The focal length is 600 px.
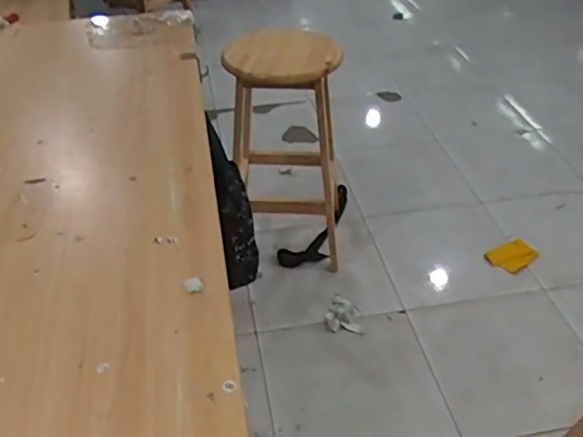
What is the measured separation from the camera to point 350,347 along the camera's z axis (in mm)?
1484

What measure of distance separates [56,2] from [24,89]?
0.557 metres

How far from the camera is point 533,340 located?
59.02 inches

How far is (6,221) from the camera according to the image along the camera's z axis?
2.133 ft

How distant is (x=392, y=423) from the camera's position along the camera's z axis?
4.402 ft

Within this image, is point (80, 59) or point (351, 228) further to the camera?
point (351, 228)

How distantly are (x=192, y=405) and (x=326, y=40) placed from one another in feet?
3.982

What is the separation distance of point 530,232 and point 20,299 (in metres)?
1.640

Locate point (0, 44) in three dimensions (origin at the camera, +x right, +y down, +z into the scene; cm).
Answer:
(-48.5, -29.1, 100.4)

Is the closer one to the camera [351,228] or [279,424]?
[279,424]

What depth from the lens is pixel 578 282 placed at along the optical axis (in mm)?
1723

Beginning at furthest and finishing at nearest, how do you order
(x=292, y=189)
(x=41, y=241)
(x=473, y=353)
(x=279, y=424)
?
(x=292, y=189)
(x=473, y=353)
(x=279, y=424)
(x=41, y=241)

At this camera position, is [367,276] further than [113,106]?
Yes

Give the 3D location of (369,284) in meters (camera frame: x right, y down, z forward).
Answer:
(0.213, 0.181, 1.647)

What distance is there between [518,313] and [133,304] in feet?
4.181

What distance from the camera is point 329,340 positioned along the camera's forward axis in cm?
149.8

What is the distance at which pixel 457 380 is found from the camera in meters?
1.435

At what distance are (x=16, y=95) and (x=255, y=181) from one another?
1192mm

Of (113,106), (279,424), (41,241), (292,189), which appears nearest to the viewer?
(41,241)

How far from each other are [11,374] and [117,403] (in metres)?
0.097

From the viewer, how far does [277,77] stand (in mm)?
1388

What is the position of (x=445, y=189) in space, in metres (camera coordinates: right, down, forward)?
(0.494, -0.091, 1.929)

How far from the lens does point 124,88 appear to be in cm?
89.0
